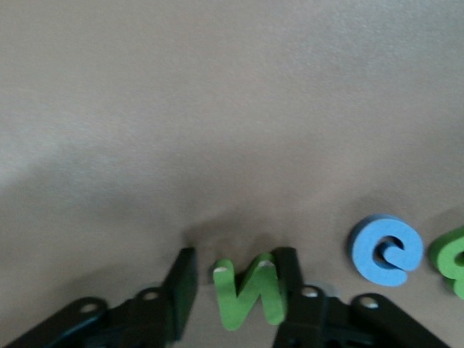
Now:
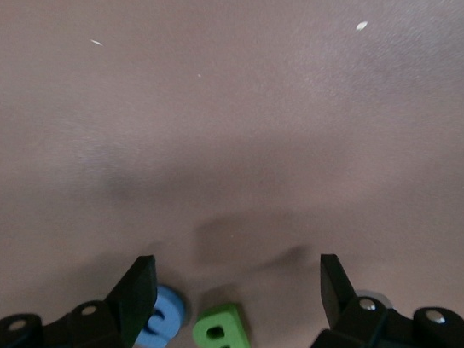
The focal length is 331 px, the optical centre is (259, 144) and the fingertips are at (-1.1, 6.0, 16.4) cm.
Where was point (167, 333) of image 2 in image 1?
[407, 265]
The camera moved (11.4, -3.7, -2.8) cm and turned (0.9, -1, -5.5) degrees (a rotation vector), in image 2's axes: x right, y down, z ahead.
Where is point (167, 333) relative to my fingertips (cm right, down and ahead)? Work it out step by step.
Match in image 1: (407, 265)
Lens distortion: small
With the camera's turn undone = (407, 265) rotated by (-0.9, 1, 5.5) degrees = (402, 286)
Parallax in x = 402 − 167 = 235 px
Pixels from centre = 402 − 259 = 143 px
Depth = (focal length × move right − pixels from centre × move ahead) ÷ parallax = (331 × 11.4 − 143 × (-2.8)) ÷ 235 = (3773.4 − (-400.4)) ÷ 235 = 4173.8 ÷ 235 = 17.8 cm
Right of the camera = (x − centre x) × depth ÷ focal length = (167 − 259) × 17.8 ÷ 331 = -4.9 cm
Down from the camera = (y − centre y) × depth ÷ focal length = (333 − 144) × 17.8 ÷ 331 = 10.2 cm
From the fingertips = (right, down, depth) − fingertips = (-4.9, 10.2, 17.8) − (-1.1, 6.0, 16.4) = (-3.8, 4.2, 1.4) cm
Between the fingers? no
